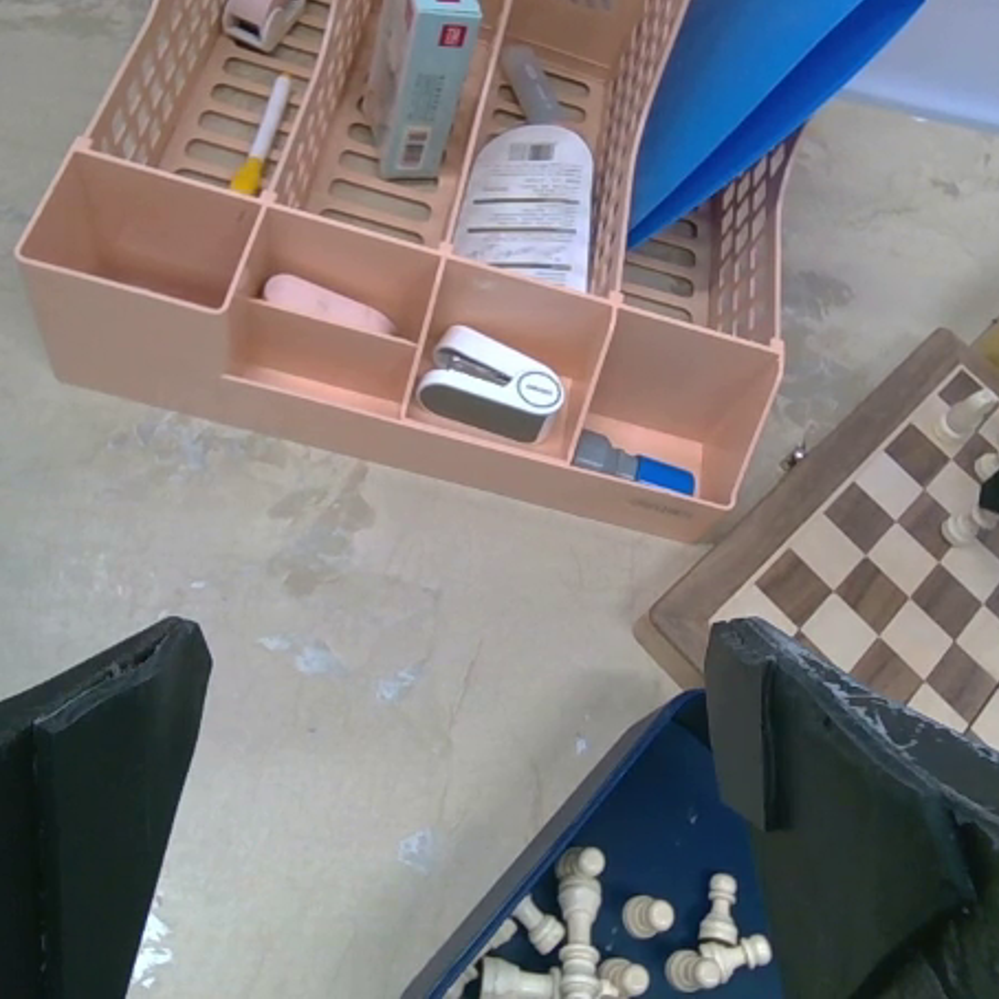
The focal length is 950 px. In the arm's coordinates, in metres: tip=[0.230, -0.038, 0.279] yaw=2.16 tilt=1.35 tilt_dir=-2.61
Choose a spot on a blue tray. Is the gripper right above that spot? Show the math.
Blue tray: pixel (650, 813)
Spot straight below the gripper: (335, 865)
Error right in the image ≈ 0.134 m
Error up in the image ≈ 0.026 m
Image right, in the arm's axes = (cos(yaw), sin(yaw)) = (cos(2.16), sin(2.16)) = (-0.556, 0.831)
Image up, in the arm's axes = (-sin(yaw), cos(yaw)) = (-0.831, -0.556)
Move = error right × image right + error up × image up = 0.134 × (-0.556, 0.831) + 0.026 × (-0.831, -0.556) = (-0.096, 0.097) m
Goal = tip + move = (0.230, -0.038) + (-0.096, 0.097) = (0.134, 0.059) m
Length of the move = √((-0.096)² + 0.097²) = 0.136 m
Lined up (within 0.02 m)? 0.136 ≥ 0.02, so no
